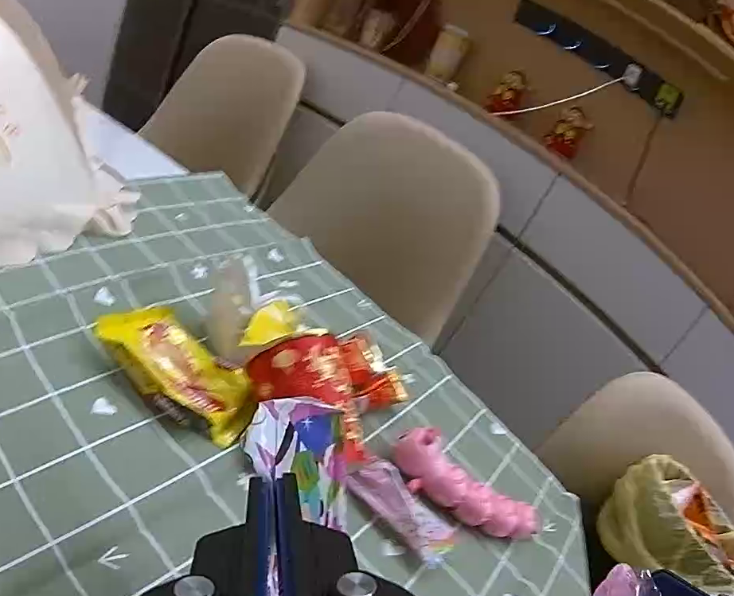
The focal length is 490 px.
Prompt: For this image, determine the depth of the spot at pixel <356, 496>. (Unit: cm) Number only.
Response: 31.2

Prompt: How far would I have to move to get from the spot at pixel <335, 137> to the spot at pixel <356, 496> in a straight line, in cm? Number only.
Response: 84.4

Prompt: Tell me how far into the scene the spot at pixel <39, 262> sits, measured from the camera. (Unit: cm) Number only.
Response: 34.2

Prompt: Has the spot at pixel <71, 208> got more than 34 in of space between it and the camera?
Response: Nope

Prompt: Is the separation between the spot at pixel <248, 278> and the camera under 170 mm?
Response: Nope

